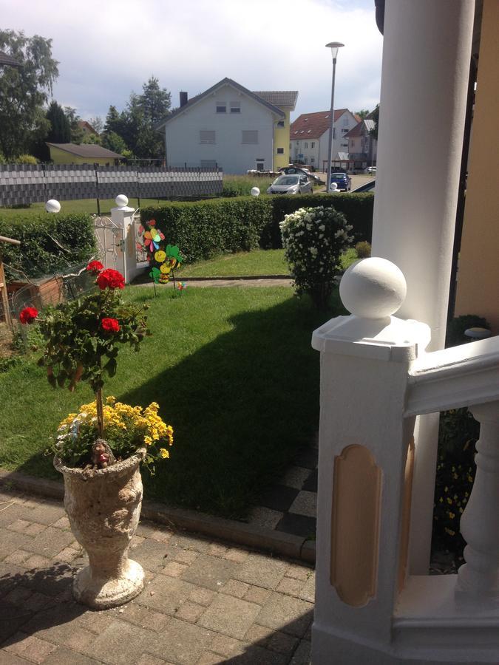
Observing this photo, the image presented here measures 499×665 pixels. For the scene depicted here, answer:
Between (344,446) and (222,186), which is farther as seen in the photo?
(222,186)

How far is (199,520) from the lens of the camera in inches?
147

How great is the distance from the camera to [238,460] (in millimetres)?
4410

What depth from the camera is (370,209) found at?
17.1 meters

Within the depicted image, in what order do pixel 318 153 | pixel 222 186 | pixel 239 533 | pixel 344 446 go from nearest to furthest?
pixel 344 446, pixel 239 533, pixel 222 186, pixel 318 153

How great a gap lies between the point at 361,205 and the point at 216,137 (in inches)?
1261

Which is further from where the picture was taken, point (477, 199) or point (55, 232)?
point (55, 232)

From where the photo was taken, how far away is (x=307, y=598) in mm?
3068

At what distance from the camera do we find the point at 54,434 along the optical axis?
4.94m

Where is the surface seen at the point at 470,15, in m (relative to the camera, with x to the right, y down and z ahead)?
(0.78, -1.12, 1.97)

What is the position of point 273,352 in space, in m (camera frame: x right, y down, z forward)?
(0.29, 0.24, 6.75)

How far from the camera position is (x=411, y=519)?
91.1 inches

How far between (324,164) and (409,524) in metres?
75.2

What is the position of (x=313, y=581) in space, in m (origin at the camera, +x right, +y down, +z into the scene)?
(0.38, 1.45, 3.26)

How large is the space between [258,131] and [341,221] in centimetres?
4010

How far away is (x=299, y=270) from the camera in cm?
859

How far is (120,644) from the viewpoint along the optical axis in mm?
2775

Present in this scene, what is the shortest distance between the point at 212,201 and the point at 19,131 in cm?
3919

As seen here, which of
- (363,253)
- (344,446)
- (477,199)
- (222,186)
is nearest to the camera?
(344,446)

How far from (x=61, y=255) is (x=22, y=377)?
4.89m

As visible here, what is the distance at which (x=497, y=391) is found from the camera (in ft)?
5.01

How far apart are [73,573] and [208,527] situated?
873 millimetres

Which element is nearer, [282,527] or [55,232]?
[282,527]
